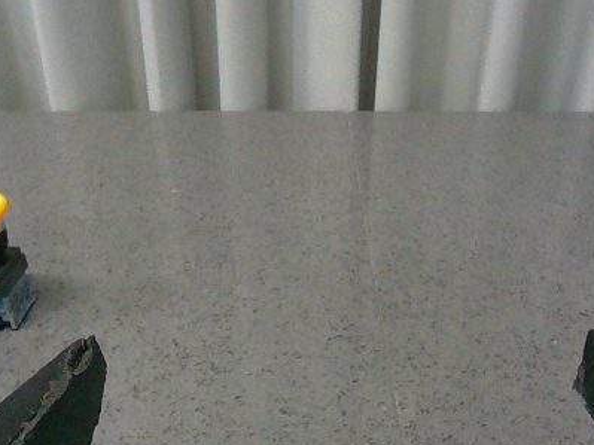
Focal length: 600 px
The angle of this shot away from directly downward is 60°.
